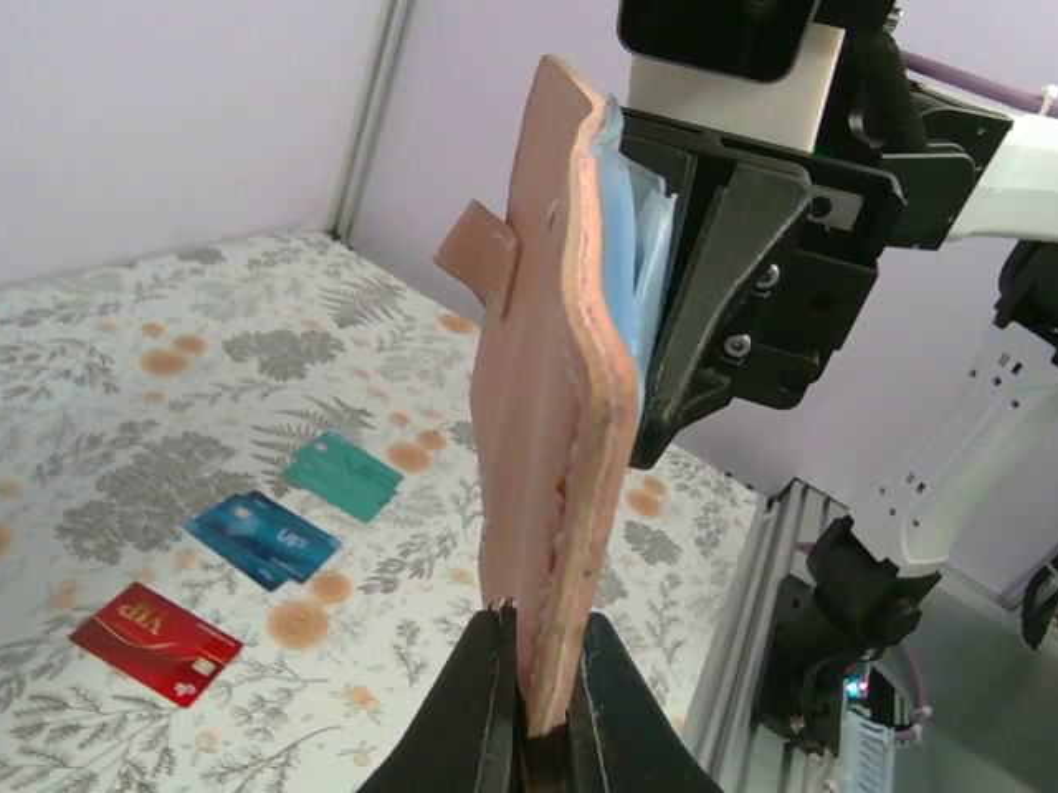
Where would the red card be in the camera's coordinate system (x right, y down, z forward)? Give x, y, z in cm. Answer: (-23.8, 14.8, 43.7)
